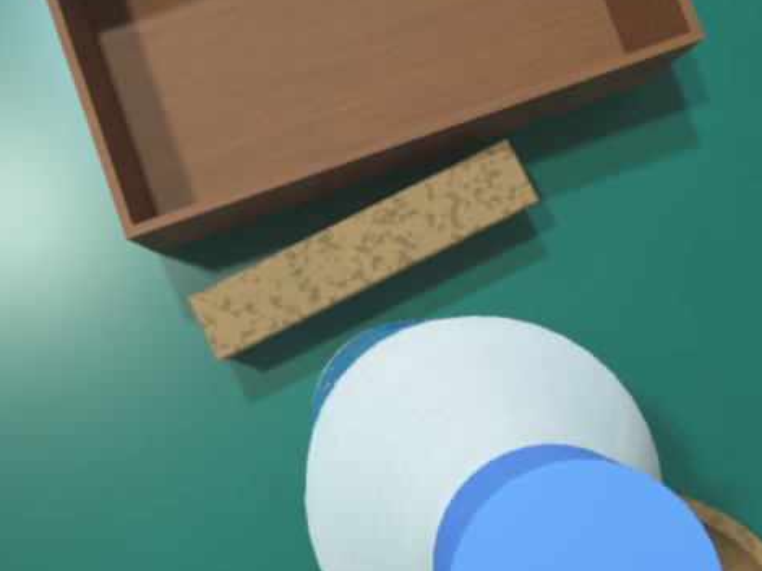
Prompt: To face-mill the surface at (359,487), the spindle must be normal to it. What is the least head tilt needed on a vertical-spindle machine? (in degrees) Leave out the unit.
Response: 65

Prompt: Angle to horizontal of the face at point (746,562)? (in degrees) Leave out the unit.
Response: 62

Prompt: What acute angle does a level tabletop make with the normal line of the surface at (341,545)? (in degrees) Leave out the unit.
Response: 26

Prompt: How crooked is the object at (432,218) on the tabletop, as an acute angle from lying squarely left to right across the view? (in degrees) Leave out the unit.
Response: 27

